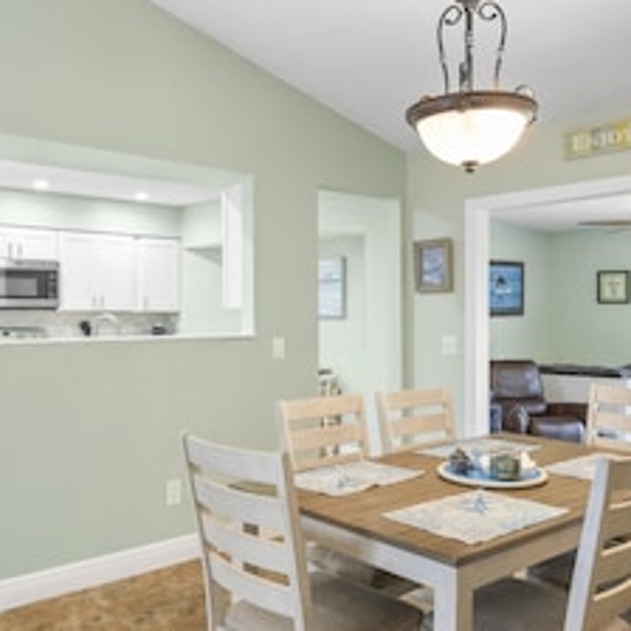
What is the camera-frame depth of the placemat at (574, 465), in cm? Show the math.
Opposite edges: (549, 473), (603, 457)
Real size parallel to the image plane ≈ 18.9 cm
Size in pixels = √((603 − 549)² + (473 − 457)²) = 56 px
Focal length ≈ 740 px
Depth = focal length × real size / size in pixels = 740 × 18.9 / 56 = 249.7 cm
